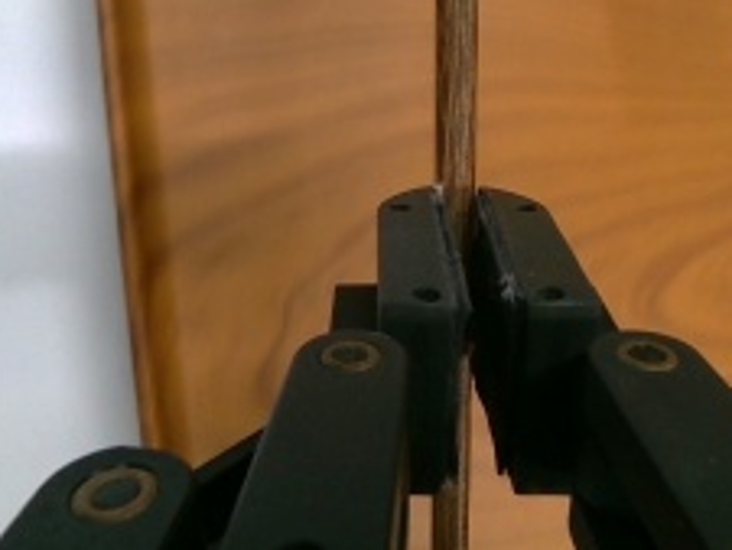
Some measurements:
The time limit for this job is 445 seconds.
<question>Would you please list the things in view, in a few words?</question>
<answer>Black gripper, thin brown stick, wood-grain surface, pale area</answer>
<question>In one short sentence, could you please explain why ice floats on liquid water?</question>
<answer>Ice floats because it is less dense than liquid water.</answer>
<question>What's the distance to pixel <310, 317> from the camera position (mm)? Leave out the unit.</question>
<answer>150</answer>
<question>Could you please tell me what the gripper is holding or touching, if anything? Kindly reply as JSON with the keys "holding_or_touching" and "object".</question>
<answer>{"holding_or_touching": true, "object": "thin brown stick"}</answer>
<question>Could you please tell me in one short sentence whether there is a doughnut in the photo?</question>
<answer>No, there is no doughnut in the photo.</answer>
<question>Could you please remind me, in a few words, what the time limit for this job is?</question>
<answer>445 seconds</answer>
